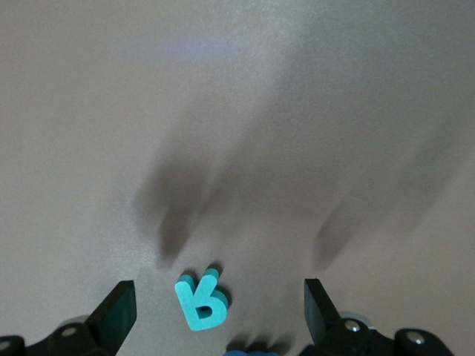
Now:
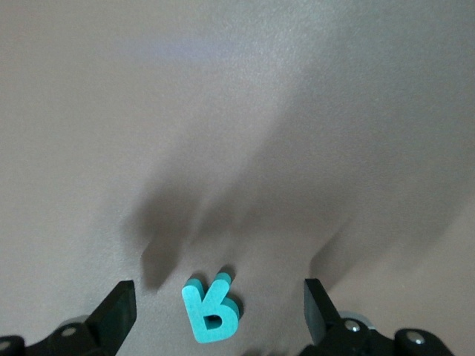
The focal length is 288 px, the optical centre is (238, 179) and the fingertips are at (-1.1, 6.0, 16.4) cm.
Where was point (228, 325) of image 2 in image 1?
[218, 315]
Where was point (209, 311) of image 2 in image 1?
[200, 302]
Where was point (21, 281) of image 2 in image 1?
[28, 283]
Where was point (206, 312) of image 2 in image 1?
[198, 304]
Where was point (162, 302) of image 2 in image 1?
[158, 296]
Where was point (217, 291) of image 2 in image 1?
[206, 285]
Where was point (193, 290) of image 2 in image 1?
[184, 285]
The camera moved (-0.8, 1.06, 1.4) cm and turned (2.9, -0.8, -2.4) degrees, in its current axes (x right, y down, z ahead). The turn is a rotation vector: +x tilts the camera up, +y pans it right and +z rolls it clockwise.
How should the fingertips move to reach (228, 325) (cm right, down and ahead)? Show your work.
Same point in image 1: (218, 315)
Lens distortion: small
With the camera's turn undone = (218, 315) rotated by (-2.9, 0.8, 2.4) degrees = (215, 332)
Disparity in x = 215 - 228 = -13 px
Pixels from centre = 215 - 238 = -23 px
Depth = (focal length · move right - pixels from centre · move ahead) / disparity = (288 · (-0.8) - (-23) · 1.4) / (-13) = (-230.4 - (-32.2)) / (-13) = -198.2 / (-13) = 15.2 cm
Right of the camera = (x - centre x) · depth / focal length = (228 - 238) · 15.2 / 288 = -0.5 cm
Down from the camera = (y - centre y) · depth / focal length = (325 - 179) · 15.2 / 288 = 7.7 cm
Offset = (right, down, depth) - fingertips = (-0.5, 7.7, 15.2) - (-1.1, 6.0, 16.4) = (0.6, 1.7, -1.2) cm
Would the fingertips close on that exact spot? maybe
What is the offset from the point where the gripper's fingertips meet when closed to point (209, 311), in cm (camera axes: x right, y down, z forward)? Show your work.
Same point in image 1: (200, 302)
Lens distortion: small
With the camera's turn undone = (200, 302) rotated by (-2.9, 0.8, 2.4) degrees = (198, 318)
Disparity in x = 198 - 209 = -11 px
Pixels from centre = 198 - 238 = -40 px
Depth = (focal length · move right - pixels from centre · move ahead) / disparity = (288 · (-0.8) - (-40) · 1.4) / (-11) = (-230.4 - (-56)) / (-11) = -174.4 / (-11) = 15.9 cm
Right of the camera = (x - centre x) · depth / focal length = (209 - 238) · 15.9 / 288 = -1.6 cm
Down from the camera = (y - centre y) · depth / focal length = (311 - 179) · 15.9 / 288 = 7.3 cm
Offset = (right, down, depth) - fingertips = (-1.6, 7.3, 15.9) - (-1.1, 6.0, 16.4) = (-0.5, 1.3, -0.5) cm
Would the fingertips close on that exact spot? maybe
